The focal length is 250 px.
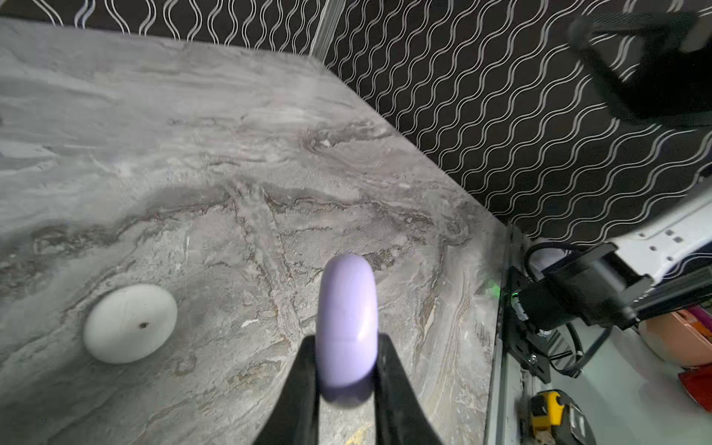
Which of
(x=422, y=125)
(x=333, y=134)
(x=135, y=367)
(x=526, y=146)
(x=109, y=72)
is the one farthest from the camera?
(x=422, y=125)

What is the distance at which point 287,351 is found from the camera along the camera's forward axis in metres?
0.220

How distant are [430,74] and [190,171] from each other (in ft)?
1.971

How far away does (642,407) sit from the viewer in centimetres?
40.9

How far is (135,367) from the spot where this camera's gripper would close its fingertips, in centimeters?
17.3

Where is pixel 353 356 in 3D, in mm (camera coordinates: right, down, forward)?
(1, 39, 70)

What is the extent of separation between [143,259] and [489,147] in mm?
691

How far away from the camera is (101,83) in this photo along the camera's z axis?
30.9 cm

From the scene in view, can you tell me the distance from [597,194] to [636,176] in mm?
64

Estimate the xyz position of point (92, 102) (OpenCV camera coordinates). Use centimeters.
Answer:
(-29.6, -11.3, 28.6)

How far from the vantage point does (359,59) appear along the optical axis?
0.740 meters

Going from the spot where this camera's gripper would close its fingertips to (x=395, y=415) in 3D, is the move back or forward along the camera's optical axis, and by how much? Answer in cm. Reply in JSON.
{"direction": "back", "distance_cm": 3.3}

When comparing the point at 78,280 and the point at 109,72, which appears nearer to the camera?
the point at 78,280

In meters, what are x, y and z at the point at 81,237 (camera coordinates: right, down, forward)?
(-0.218, 0.023, 0.202)

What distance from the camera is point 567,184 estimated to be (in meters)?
0.562

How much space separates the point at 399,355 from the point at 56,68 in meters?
0.500

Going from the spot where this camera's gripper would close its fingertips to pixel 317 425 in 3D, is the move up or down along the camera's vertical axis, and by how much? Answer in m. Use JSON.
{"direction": "down", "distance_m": 0.018}

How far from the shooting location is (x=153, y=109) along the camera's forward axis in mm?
323

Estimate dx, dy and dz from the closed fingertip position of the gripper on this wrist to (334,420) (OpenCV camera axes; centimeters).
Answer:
(-1.2, 11.3, 11.1)

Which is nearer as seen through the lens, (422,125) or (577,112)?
(577,112)

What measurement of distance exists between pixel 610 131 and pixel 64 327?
813 mm

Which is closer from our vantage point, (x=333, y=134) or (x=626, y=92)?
(x=626, y=92)

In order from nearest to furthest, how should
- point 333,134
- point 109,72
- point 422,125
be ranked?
point 109,72 → point 333,134 → point 422,125

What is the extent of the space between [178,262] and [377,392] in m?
0.220

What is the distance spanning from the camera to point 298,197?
0.347 m

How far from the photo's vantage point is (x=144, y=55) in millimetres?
382

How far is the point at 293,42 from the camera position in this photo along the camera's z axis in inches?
27.69
